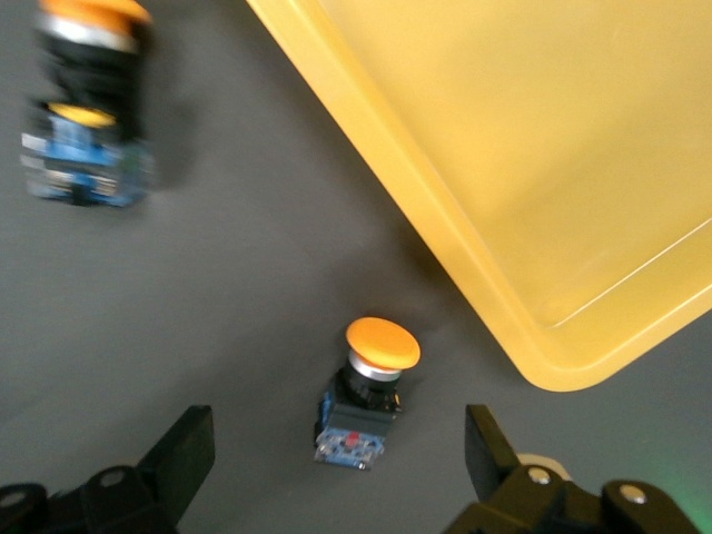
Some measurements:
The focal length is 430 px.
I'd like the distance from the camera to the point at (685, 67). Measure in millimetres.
Approximately 207 mm.
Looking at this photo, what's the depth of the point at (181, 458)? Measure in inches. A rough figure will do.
Approximately 5 in.
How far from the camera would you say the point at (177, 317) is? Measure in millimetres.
Approximately 217 mm.
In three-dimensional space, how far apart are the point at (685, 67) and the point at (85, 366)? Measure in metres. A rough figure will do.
Approximately 0.33 m.
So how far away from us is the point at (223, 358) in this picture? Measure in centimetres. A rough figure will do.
Approximately 23 cm.
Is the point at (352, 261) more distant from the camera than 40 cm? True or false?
False.
